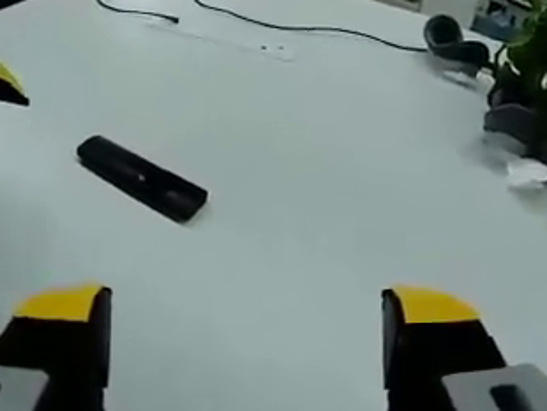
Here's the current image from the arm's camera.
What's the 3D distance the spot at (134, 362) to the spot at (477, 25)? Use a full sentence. Between the spot at (134, 362) and the spot at (477, 25), the distance is 315.6 cm.
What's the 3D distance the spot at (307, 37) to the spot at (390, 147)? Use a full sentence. Between the spot at (307, 37) and the spot at (390, 147), the distance is 34.3 cm.
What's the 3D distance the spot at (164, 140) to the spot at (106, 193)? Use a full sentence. Between the spot at (164, 140) and the spot at (106, 193), the distance is 10.0 cm.
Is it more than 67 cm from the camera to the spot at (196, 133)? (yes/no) no
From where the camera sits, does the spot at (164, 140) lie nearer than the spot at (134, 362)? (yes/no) no
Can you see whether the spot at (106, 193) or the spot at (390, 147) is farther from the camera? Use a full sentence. Out of the spot at (106, 193) and the spot at (390, 147), the one further from the camera is the spot at (390, 147).
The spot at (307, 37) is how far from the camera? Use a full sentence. The depth of the spot at (307, 37) is 66.4 cm.
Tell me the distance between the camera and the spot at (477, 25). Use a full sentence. The camera sees the spot at (477, 25) at a depth of 240.1 cm.
